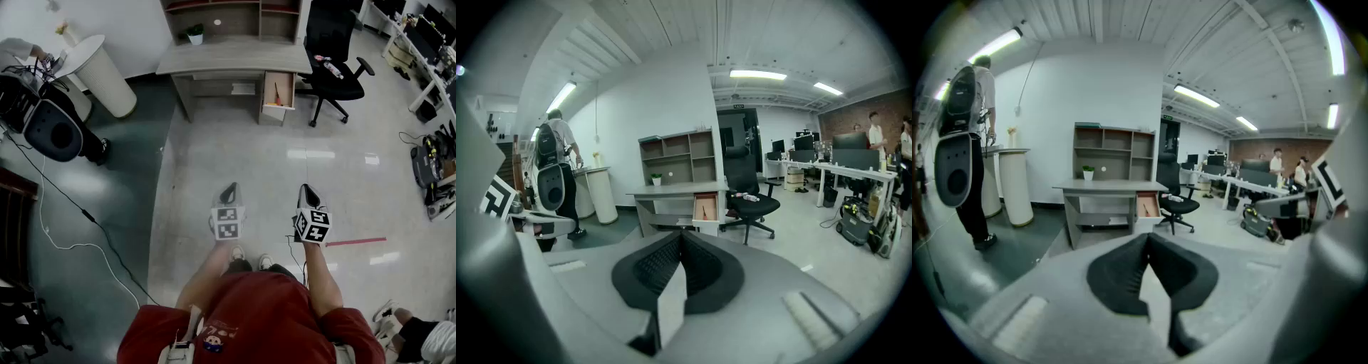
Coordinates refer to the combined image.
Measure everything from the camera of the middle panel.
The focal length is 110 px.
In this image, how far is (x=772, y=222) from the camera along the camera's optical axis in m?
1.251

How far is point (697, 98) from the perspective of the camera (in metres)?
1.141

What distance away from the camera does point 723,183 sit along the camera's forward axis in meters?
1.022

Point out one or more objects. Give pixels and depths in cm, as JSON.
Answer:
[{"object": "screwdriver", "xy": [705, 209], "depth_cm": 90.5}]

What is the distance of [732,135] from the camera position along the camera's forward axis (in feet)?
12.459

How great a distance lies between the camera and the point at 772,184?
3.573ft

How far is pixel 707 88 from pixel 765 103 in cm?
326.0

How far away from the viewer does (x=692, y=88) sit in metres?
1.122

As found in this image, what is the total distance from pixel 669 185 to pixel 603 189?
89.4 centimetres

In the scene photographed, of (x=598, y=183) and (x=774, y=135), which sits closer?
(x=598, y=183)

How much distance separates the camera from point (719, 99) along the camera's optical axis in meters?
2.996

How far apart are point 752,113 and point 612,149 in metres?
4.508

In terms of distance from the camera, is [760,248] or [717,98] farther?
[717,98]

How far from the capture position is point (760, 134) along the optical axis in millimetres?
3201

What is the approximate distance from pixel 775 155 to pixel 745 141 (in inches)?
51.80

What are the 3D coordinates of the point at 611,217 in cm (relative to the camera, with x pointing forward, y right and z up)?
(129.4, -100.2, -54.0)

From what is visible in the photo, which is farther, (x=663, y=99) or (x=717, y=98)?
(x=717, y=98)

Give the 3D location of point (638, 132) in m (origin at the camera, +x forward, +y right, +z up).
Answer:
(1.389, -0.633, 0.645)
